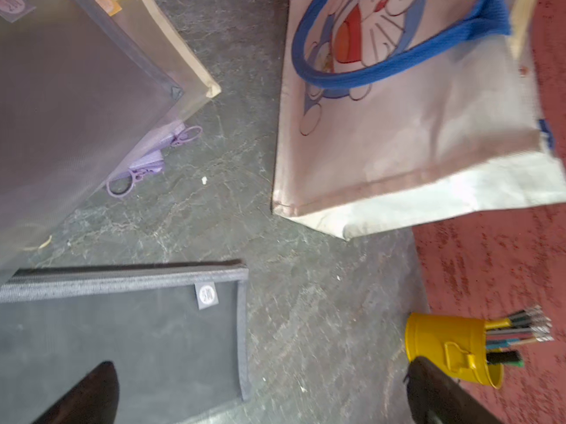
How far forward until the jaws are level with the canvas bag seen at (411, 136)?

17.8 centimeters ahead.

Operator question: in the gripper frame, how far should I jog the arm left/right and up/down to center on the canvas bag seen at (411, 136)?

Shift 12.1 centimeters right and 2.8 centimeters up.

